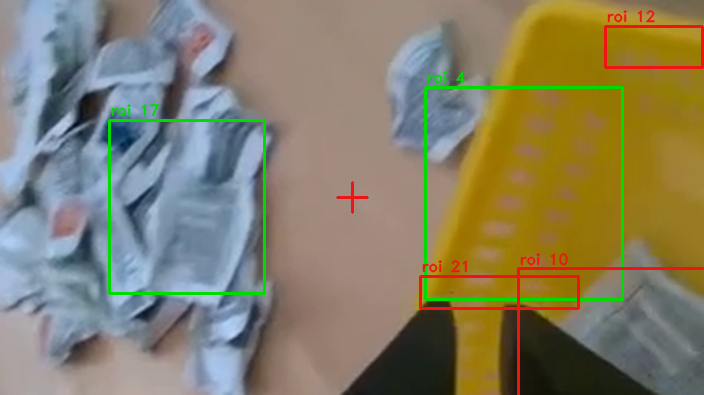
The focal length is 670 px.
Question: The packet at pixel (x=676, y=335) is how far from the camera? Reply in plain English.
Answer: 15.5 centimeters.

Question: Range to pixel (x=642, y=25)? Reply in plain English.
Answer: Roughly 13.7 centimeters.

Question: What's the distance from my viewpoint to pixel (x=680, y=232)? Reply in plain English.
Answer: 17.5 centimeters from the camera.

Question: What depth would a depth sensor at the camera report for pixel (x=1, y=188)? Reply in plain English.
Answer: The camera is 37.8 centimeters from pixel (x=1, y=188).

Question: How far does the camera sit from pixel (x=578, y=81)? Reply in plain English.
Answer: Looks like 16.6 centimeters.

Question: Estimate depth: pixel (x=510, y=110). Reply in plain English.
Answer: 15.8 centimeters or so.

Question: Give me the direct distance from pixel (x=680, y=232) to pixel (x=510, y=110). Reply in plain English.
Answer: Looks like 6.2 centimeters.

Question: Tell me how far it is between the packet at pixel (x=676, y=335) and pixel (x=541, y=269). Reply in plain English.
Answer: 4.0 centimeters

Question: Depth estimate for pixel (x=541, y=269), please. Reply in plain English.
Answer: That's 18.2 centimeters.

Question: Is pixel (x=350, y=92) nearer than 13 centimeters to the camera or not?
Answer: no

